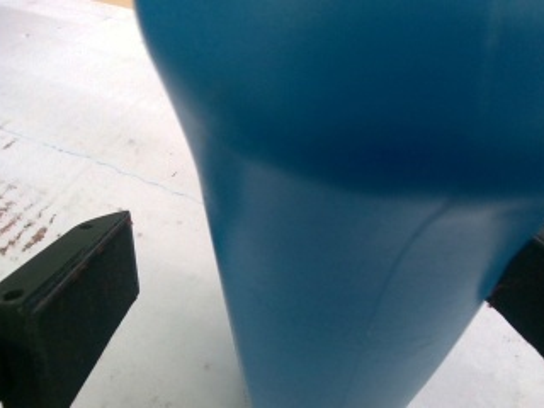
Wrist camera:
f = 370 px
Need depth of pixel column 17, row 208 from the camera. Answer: 221 millimetres.
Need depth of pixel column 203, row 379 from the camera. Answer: 157 millimetres.
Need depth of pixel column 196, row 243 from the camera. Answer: 203 millimetres.
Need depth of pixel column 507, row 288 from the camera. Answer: 83 millimetres.
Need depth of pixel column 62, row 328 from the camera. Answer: 64 millimetres.
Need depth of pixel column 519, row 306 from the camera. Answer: 80 millimetres.
